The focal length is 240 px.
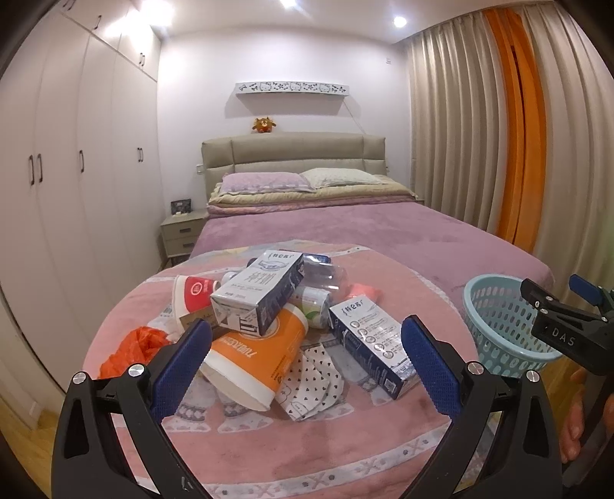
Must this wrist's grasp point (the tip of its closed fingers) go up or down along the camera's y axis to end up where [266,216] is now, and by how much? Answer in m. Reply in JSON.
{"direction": "up", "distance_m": 0.279}

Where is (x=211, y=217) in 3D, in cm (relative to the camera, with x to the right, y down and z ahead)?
(-66.2, -25.9, 152.1)

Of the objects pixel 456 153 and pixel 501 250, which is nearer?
pixel 501 250

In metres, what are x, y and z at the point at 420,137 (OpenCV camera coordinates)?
(1.246, -1.305, 2.188)

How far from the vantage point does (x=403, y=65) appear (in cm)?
199.3

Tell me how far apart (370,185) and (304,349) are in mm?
1757

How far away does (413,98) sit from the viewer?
2.09 m

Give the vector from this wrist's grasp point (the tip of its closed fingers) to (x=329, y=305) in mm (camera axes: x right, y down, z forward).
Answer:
(26, 27, 155)

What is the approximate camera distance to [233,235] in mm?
1185

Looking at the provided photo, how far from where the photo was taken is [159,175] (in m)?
1.89

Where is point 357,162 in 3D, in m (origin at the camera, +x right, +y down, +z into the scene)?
(0.491, -0.914, 2.207)

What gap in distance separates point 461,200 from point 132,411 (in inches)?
93.23

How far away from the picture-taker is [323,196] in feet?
5.46

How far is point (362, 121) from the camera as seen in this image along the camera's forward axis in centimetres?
222.0

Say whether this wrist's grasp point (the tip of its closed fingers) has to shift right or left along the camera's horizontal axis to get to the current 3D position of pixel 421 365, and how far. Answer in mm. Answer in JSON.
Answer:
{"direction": "right", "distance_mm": 46}

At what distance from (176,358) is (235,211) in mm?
1561

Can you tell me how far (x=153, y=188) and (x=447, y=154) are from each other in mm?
2741

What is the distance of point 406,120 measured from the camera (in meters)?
2.30

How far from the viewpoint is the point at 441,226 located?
1255 millimetres

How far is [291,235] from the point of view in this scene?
116.2 cm

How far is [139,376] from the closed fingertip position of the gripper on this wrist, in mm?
93

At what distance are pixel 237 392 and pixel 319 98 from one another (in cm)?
251.9

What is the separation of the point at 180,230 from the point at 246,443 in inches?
80.85

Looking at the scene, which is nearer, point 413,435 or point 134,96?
point 413,435

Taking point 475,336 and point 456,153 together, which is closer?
point 475,336

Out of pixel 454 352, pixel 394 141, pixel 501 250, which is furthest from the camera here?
pixel 394 141

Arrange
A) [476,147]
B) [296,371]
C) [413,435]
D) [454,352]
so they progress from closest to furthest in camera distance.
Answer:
[454,352] → [413,435] → [296,371] → [476,147]
